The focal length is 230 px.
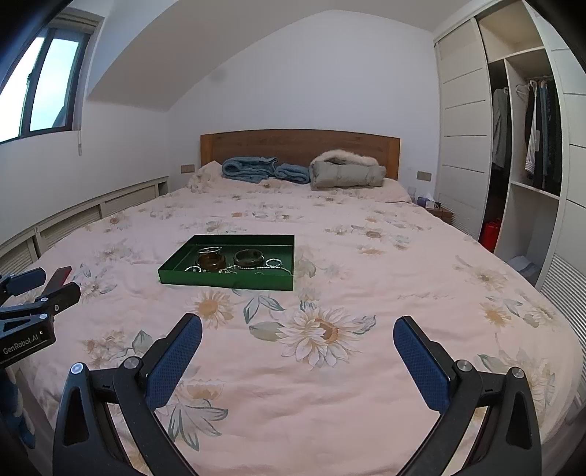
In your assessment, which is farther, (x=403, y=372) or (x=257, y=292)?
(x=257, y=292)

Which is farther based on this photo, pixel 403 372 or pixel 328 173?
pixel 328 173

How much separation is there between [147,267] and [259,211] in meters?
0.58

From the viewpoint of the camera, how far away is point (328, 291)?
1.426ft

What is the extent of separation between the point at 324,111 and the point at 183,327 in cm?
209.8

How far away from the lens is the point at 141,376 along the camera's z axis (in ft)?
0.18

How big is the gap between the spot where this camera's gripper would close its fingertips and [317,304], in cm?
27.7

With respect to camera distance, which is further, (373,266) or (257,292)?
(373,266)

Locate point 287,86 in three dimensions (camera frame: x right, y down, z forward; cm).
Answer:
(-9.9, -148.5, 166.3)

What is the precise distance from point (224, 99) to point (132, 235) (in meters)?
1.72

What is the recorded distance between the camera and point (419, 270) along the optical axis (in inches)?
19.83

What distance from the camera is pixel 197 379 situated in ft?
0.77

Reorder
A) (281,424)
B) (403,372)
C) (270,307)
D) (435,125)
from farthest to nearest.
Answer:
(435,125), (270,307), (403,372), (281,424)

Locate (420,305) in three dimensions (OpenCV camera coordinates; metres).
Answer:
(0.234, 0.107, 0.381)

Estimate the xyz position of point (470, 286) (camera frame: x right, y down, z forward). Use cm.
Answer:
(41.8, 8.9, 42.9)

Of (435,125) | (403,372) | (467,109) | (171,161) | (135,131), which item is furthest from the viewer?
(171,161)

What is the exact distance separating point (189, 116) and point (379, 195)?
1927 millimetres

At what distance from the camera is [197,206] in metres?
1.09

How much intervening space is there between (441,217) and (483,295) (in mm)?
1569

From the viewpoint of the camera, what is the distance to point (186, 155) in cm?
195.0

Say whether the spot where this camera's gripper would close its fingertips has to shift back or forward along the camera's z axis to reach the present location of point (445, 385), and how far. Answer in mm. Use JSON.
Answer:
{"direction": "back", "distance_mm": 73}

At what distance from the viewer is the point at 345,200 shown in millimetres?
1260

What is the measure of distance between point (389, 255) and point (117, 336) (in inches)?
25.80

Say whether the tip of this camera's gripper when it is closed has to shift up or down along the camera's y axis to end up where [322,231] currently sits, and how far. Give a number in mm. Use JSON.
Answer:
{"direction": "up", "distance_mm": 98}

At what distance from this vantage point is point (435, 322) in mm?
335

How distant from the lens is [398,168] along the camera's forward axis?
1835 millimetres

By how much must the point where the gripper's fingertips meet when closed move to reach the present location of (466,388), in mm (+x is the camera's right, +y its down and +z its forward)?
(55, 10, -81)
